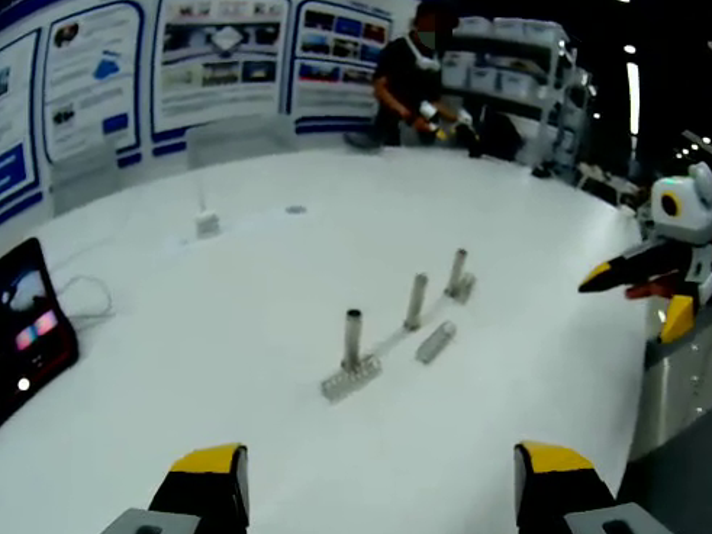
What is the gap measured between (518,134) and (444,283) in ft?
7.71

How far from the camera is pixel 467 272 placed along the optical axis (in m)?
0.40

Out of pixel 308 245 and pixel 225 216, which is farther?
pixel 225 216

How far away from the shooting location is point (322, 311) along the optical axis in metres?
0.31

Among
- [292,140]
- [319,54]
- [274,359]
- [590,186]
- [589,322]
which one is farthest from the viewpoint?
[590,186]

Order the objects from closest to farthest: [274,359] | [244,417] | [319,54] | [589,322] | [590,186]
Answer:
[244,417] < [274,359] < [589,322] < [319,54] < [590,186]

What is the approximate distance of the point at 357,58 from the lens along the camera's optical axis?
2198 millimetres

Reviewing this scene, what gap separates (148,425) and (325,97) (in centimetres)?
255.4

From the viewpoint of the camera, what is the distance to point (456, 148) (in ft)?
5.62

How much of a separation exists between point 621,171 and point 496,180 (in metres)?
5.53

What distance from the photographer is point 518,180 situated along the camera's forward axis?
1.12 m

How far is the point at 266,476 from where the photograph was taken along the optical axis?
0.16 meters

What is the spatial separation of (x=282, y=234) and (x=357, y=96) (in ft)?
7.97

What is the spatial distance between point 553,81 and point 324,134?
6.065 feet

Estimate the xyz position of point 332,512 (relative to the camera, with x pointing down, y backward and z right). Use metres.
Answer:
(0.146, -0.141, -0.017)

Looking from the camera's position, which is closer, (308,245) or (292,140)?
(308,245)

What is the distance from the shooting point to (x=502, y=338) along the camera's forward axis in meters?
0.29

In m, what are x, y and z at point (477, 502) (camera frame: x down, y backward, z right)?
(0.151, -0.145, 0.078)

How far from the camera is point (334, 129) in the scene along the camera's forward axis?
2448 millimetres

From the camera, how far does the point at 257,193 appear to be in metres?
0.64

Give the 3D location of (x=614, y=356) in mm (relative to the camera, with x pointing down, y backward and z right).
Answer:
(98, -264, 312)

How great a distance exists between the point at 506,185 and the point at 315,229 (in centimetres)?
81.0

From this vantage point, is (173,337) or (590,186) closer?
(173,337)
